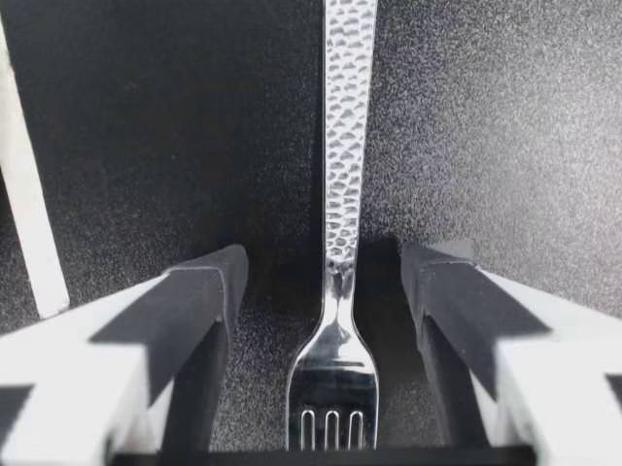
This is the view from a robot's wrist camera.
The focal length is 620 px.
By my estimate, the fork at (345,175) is sixteen centimetres from the camera.
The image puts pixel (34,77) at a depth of fifteen centimetres.
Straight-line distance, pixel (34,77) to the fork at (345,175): eight centimetres.
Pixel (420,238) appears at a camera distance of seventeen centimetres.
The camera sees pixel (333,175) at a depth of sixteen centimetres.
